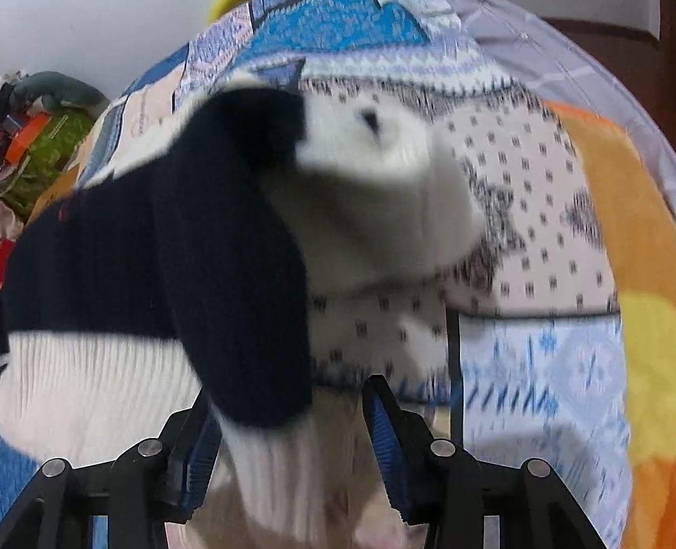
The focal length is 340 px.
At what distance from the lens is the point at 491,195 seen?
217 mm

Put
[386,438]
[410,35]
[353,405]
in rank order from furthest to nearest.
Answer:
[410,35], [353,405], [386,438]

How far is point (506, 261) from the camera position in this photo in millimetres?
198

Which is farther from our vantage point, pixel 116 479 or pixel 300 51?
pixel 300 51

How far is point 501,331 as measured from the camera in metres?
0.180

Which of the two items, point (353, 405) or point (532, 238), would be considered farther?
point (532, 238)

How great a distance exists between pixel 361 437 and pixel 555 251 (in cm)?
17.2

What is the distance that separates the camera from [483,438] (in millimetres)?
145

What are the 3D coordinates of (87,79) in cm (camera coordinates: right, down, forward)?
(-122.2, -106.0, 114.9)

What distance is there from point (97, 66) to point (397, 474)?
1918 millimetres

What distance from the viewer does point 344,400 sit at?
0.134m

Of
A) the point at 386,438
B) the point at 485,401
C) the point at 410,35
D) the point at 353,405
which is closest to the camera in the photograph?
the point at 386,438

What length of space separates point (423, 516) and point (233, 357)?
0.063m

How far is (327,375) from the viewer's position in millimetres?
140

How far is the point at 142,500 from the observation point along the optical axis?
0.156ft

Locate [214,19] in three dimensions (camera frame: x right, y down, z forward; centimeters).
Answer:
(-47.7, -112.0, 107.1)

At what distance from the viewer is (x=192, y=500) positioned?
0.196 feet

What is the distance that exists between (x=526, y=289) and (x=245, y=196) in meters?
0.177

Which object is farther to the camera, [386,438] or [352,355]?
[352,355]

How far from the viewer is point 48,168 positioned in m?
1.092

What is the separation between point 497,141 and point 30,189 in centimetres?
194.5

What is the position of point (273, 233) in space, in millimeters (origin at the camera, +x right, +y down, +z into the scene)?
(-17, -11, 89)

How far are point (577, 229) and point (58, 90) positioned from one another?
1.928 metres
